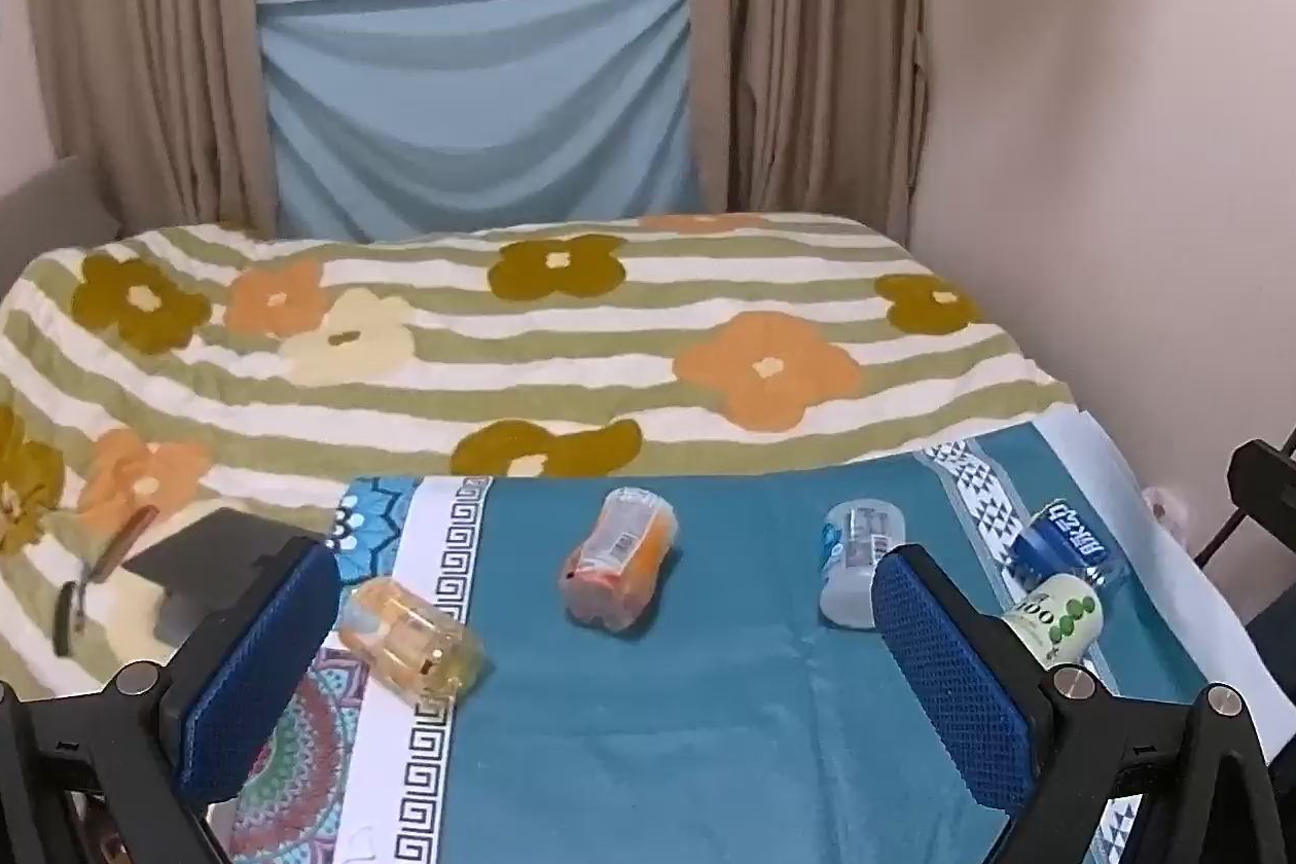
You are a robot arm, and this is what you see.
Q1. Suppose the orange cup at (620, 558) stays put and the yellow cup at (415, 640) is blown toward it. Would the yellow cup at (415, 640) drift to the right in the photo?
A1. yes

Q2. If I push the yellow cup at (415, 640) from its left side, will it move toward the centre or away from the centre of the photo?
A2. toward the centre

